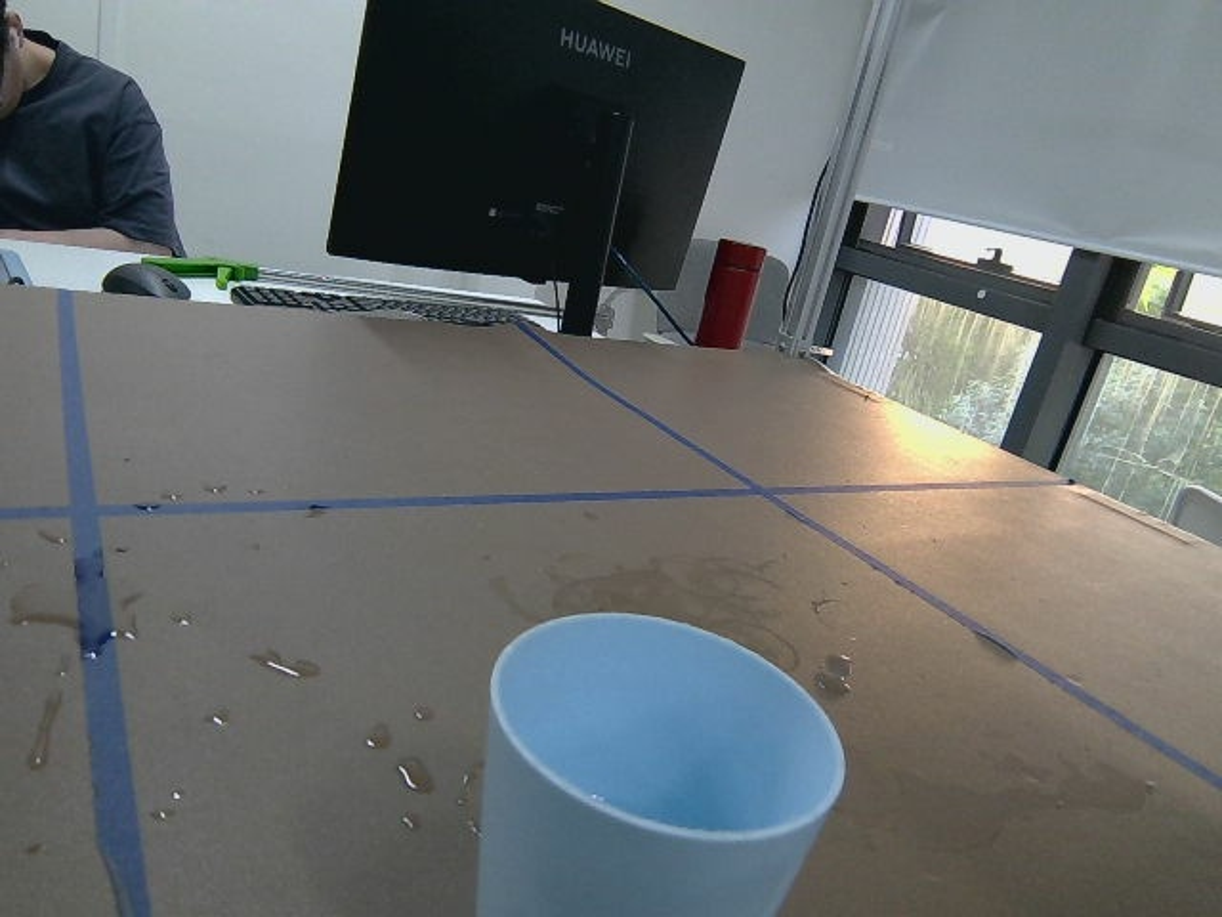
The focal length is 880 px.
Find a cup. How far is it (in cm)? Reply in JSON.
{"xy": [663, 772], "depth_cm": 22.9}
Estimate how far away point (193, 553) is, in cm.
37.3
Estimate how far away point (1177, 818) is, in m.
0.34
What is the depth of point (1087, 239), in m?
2.10
